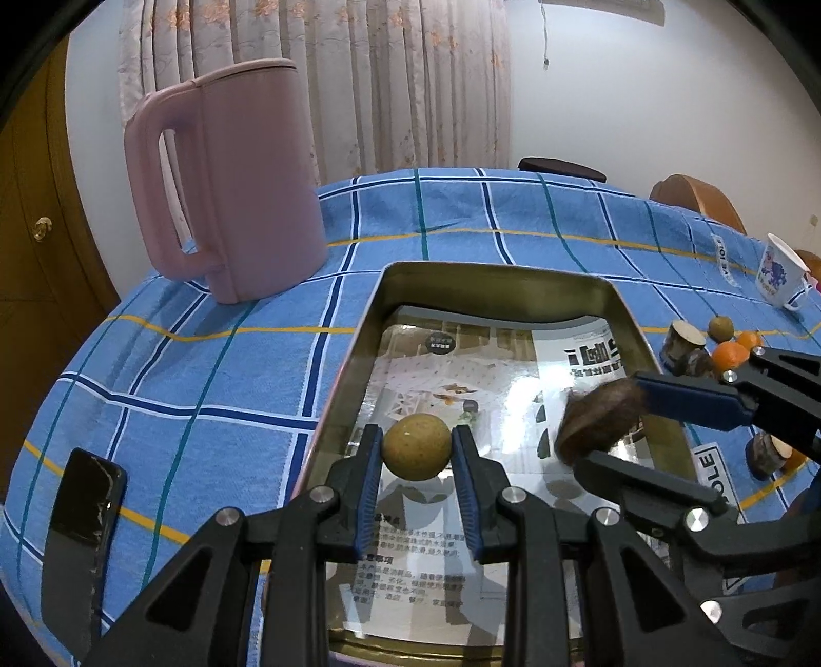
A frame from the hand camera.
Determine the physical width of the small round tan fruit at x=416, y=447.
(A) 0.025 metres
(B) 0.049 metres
A
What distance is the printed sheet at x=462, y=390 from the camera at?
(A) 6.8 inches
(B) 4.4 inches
A
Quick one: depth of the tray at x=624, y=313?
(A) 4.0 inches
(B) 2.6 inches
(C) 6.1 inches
C
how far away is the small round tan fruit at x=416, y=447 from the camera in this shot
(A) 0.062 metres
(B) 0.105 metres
B
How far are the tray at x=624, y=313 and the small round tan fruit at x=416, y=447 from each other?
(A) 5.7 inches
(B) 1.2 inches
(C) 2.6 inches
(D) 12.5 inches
A
